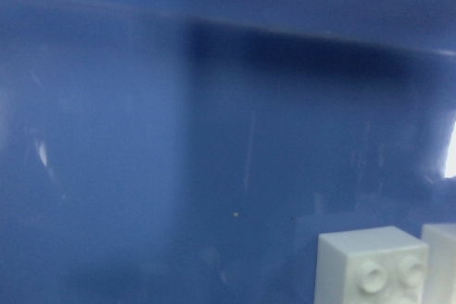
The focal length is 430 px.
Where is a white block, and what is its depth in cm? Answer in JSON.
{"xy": [371, 269], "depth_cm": 14.1}
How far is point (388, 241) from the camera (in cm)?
15.1
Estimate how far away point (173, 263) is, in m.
0.148
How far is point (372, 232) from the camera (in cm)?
15.9
